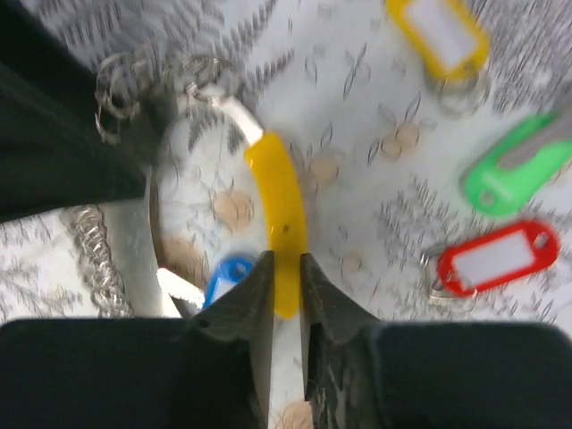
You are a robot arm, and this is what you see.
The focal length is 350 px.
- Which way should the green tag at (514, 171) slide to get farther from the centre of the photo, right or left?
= right
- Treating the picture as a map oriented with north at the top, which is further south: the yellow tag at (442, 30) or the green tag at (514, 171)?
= the green tag
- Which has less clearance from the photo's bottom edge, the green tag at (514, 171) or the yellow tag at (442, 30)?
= the green tag
